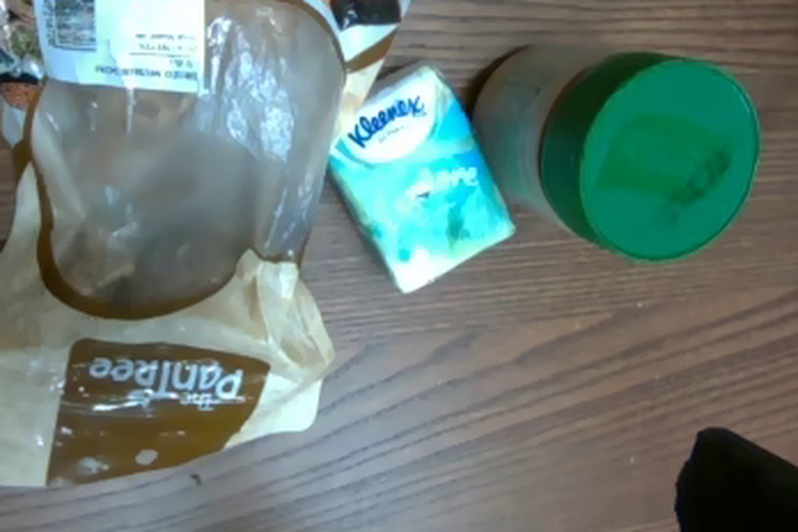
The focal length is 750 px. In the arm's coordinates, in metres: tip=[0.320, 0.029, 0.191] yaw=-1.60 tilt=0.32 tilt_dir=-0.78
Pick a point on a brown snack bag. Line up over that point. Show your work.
Brown snack bag: at (147, 218)
Where the gripper would land: (213, 192)
Gap right in the image ≈ -0.022 m
Gap up in the image ≈ -0.011 m
Image right, in the arm's axes = (cos(yaw), sin(yaw)) = (cos(-1.60), sin(-1.60)) = (-0.029, -1.000)
Image up, in the arm's axes = (-sin(yaw), cos(yaw)) = (1.000, -0.029)
Move = gap right * image right + gap up * image up = -0.022 * (-0.029, -1.000) + (-0.011) * (1.000, -0.029) = (-0.010, 0.022) m
Goal = tip + move = (0.320, 0.029) + (-0.010, 0.022) = (0.310, 0.051) m
Length of the move = sqrt((-0.010)^2 + 0.022^2) = 0.024 m
Lined up before the move (within 0.02 m)? 0.024 >= 0.02, so no
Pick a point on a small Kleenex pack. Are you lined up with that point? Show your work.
Small Kleenex pack: at (423, 175)
Where the gripper would land: (213, 192)
Gap right in the image ≈ 0.078 m
Gap up in the image ≈ 0.001 m
Image right, in the arm's axes = (cos(yaw), sin(yaw)) = (cos(-1.60), sin(-1.60)) = (-0.029, -1.000)
Image up, in the arm's axes = (-sin(yaw), cos(yaw)) = (1.000, -0.029)
Move = gap right * image right + gap up * image up = 0.078 * (-0.029, -1.000) + 0.001 * (1.000, -0.029) = (-0.001, -0.078) m
Goal = tip + move = (0.320, 0.029) + (-0.001, -0.078) = (0.319, -0.049) m
Length of the move = sqrt((-0.001)^2 + (-0.078)^2) = 0.078 m
Lined up (within 0.02 m)? 0.078 >= 0.02, so no
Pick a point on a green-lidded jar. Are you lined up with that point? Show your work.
Green-lidded jar: at (640, 157)
Where the gripper would land: (213, 192)
Gap right in the image ≈ 0.130 m
Gap up in the image ≈ 0.017 m
Image right, in the arm's axes = (cos(yaw), sin(yaw)) = (cos(-1.60), sin(-1.60)) = (-0.029, -1.000)
Image up, in the arm's axes = (-sin(yaw), cos(yaw)) = (1.000, -0.029)
Move = gap right * image right + gap up * image up = 0.130 * (-0.029, -1.000) + 0.017 * (1.000, -0.029) = (0.013, -0.130) m
Goal = tip + move = (0.320, 0.029) + (0.013, -0.130) = (0.333, -0.101) m
Length of the move = sqrt(0.013^2 + (-0.130)^2) = 0.131 m
Lined up (within 0.02 m)? 0.131 >= 0.02, so no
